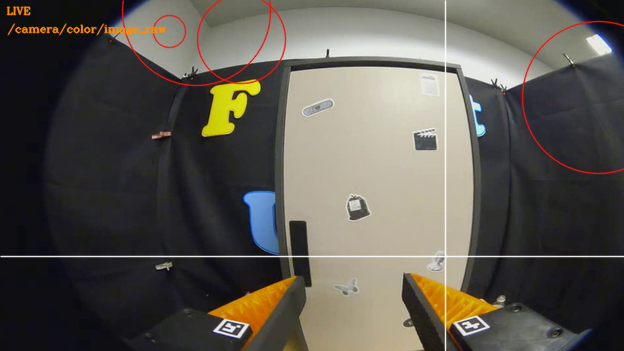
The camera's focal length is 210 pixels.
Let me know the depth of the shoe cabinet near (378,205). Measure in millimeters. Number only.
369

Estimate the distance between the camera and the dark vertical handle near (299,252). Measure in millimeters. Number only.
394

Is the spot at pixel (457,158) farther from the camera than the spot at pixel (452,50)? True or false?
false

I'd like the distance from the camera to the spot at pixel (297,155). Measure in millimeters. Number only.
403

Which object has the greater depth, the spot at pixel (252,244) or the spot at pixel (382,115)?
spot at pixel (252,244)

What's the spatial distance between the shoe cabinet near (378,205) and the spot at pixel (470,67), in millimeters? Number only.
1395

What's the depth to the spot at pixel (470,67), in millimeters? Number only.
947

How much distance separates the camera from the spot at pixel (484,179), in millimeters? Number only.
893

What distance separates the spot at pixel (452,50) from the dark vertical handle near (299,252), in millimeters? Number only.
1603

